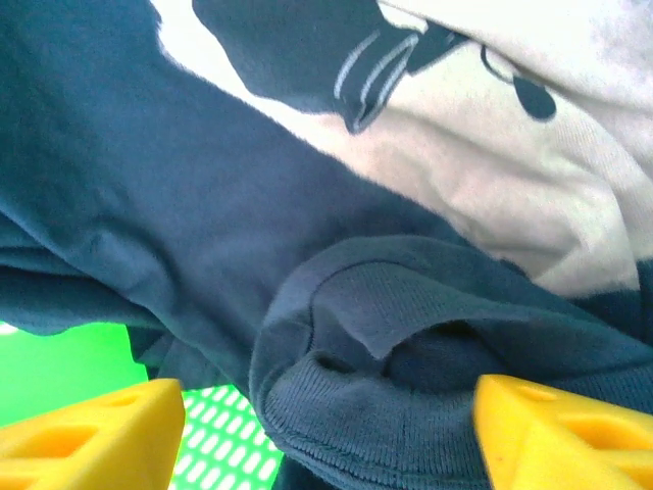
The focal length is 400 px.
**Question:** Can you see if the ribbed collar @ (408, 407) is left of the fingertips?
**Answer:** No

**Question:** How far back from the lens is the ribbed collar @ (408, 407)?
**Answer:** That's 92mm.

